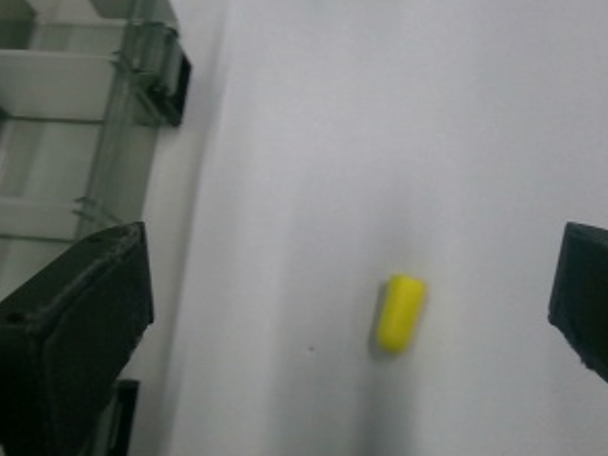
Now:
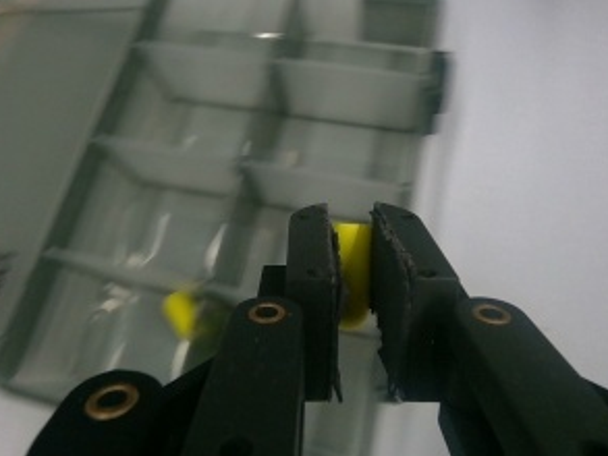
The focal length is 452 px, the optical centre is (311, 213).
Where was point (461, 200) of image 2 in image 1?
[216, 201]
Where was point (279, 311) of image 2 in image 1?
on the gripper
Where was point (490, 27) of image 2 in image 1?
out of view
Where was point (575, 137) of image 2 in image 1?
[348, 113]
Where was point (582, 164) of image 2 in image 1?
[355, 144]
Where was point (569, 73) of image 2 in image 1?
[343, 38]
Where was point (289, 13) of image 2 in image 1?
out of view
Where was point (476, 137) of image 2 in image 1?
[235, 123]
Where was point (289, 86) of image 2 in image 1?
out of view
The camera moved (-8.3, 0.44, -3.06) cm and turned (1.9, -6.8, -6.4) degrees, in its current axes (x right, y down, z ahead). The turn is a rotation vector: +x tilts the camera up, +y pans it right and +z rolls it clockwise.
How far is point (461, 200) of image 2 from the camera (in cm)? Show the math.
In image 1: (216, 201)
Lens distortion: small
Without the rotation = (216, 201) rotated by (-1.9, 6.8, 6.4) degrees = (272, 209)
Disparity in x = 272 - 461 = -189 px
Pixels from centre = 272 - 311 = -39 px
Depth = (focal length · move right - pixels from centre · move ahead) / disparity = (452 · (-8.3) - (-39) · (-3.06)) / (-189) = (-3751.6 - 119.34) / (-189) = -3870.94 / (-189) = 20.5 cm
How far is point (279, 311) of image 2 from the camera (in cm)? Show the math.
In image 1: it moves with the camera, so can't triangulate
Depth ≈ 7.2 cm
